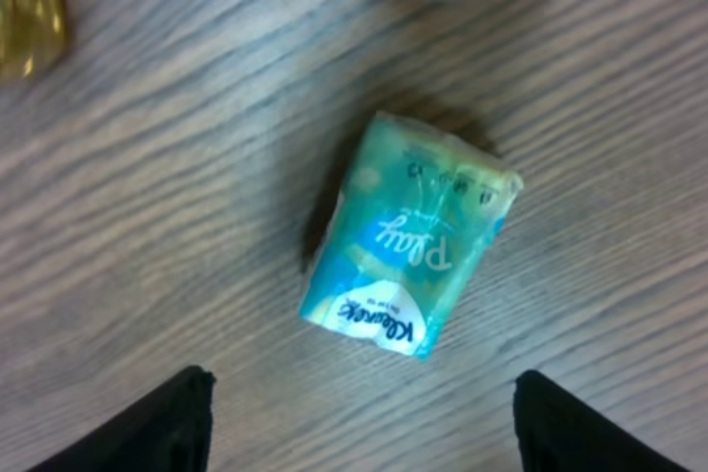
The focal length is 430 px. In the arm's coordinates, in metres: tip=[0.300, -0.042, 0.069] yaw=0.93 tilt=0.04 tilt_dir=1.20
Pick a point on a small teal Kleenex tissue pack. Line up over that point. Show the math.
Small teal Kleenex tissue pack: at (409, 249)
Where the gripper would land: (366, 280)
Offset right in the image ≈ 0.014 m
Offset up in the image ≈ 0.011 m
Image right, in the arm's axes = (cos(yaw), sin(yaw)) = (cos(0.93), sin(0.93)) = (0.598, 0.802)
Image up, in the arm's axes = (-sin(yaw), cos(yaw)) = (-0.802, 0.598)
Move = offset right · image right + offset up · image up = 0.014 · (0.598, 0.802) + 0.011 · (-0.802, 0.598) = (0.000, 0.018) m
Target = tip + move = (0.300, -0.042) + (0.000, 0.018) = (0.300, -0.024) m
Length of the move = √(0.000² + 0.018²) = 0.018 m
Already lined up (within 0.02 m)? 0.018 < 0.02, so yes
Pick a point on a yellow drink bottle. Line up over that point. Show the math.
Yellow drink bottle: at (9, 32)
Where the gripper would land: (366, 280)
Offset right in the image ≈ -0.109 m
Offset up in the image ≈ 0.074 m
Image right, in the arm's axes = (cos(yaw), sin(yaw)) = (cos(0.93), sin(0.93)) = (0.598, 0.802)
Image up, in the arm's axes = (-sin(yaw), cos(yaw)) = (-0.802, 0.598)
Move = offset right · image right + offset up · image up = -0.109 · (0.598, 0.802) + 0.074 · (-0.802, 0.598) = (-0.125, -0.043) m
Target = tip + move = (0.300, -0.042) + (-0.125, -0.043) = (0.175, -0.085) m
Length of the move = √((-0.125)² + (-0.043)²) = 0.132 m
Already lined up (within 0.02 m)? 0.132 ≥ 0.02, so no
